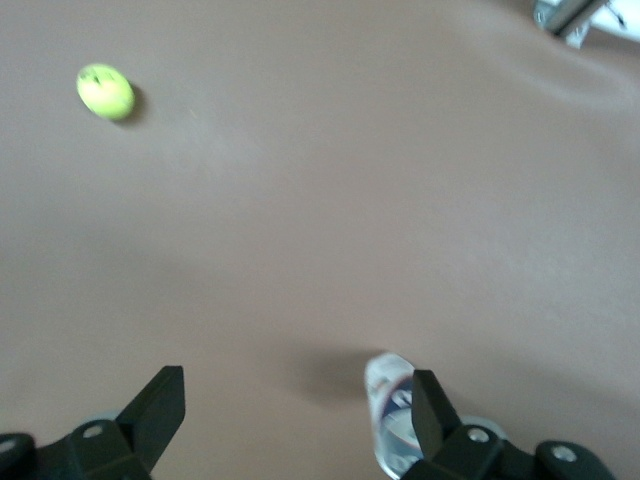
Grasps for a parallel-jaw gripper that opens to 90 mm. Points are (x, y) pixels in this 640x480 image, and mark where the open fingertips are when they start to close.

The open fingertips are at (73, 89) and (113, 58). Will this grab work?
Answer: No

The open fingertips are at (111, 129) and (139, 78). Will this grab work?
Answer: No

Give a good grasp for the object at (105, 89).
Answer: [[94, 119], [124, 69]]

